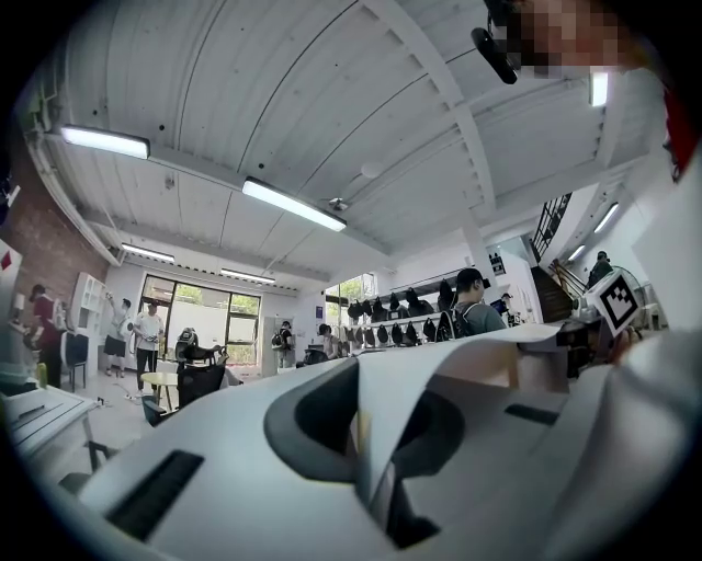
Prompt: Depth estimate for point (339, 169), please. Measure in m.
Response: 1.55

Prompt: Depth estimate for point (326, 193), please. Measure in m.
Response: 1.85

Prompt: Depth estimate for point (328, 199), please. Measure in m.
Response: 1.93

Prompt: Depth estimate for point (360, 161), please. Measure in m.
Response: 1.48

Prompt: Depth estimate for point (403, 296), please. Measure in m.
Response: 2.23

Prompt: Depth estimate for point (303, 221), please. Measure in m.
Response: 2.30

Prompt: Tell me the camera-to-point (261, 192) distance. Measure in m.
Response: 1.30

